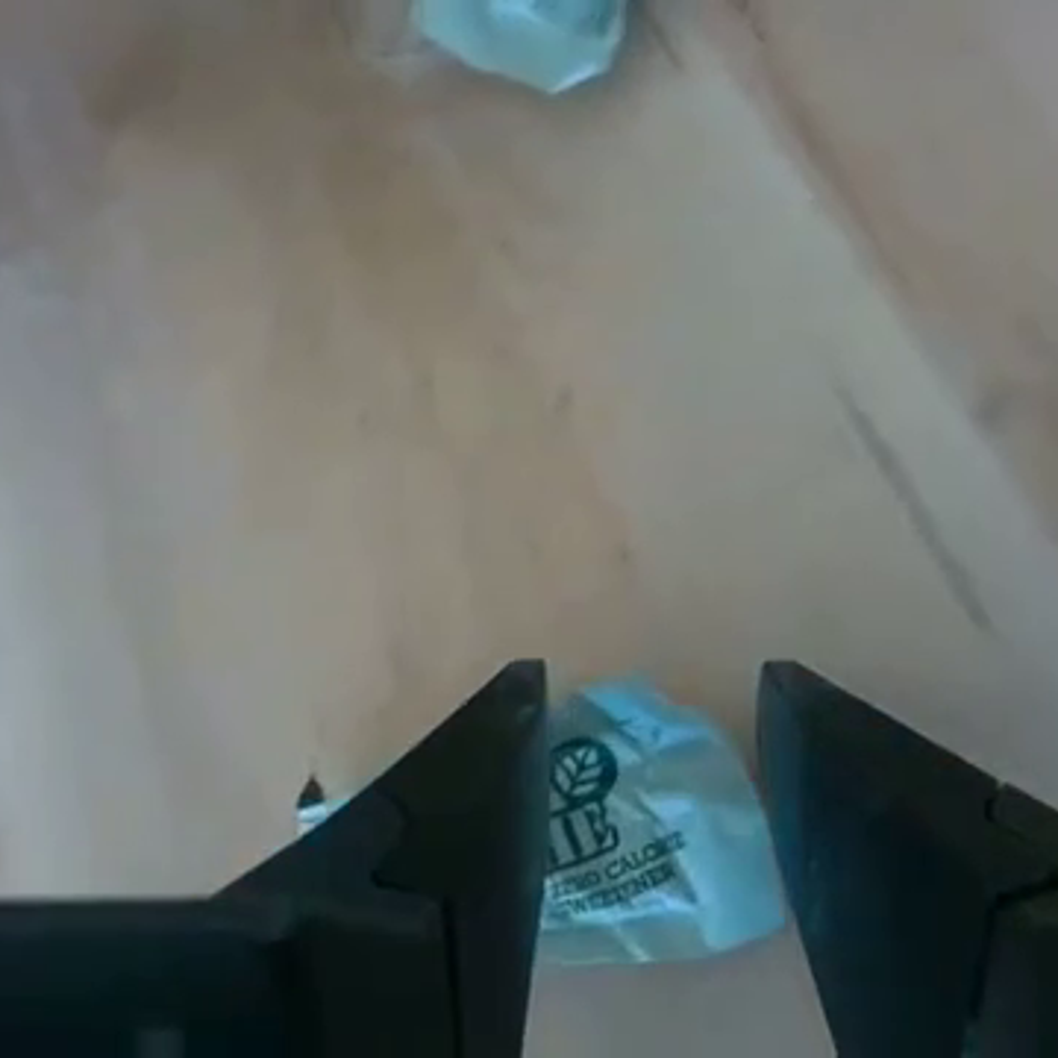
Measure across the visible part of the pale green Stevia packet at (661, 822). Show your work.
Actual size ≈ 2.9 cm
Endpoints: (661, 695), (661, 962)
Size in the image = 962 - 695 = 267 px
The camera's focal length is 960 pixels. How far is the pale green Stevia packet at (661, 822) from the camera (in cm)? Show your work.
Depth = focal length · actual size / size in the image = 960 · 2.9 / 267 = 10.4 cm
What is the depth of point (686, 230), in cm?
12.7
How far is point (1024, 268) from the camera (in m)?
0.116
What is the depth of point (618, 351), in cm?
12.5
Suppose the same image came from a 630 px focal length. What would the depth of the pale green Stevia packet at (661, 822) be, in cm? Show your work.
Depth = focal length · actual size / size in the image = 630 · 2.9 / 267 = 6.8 cm
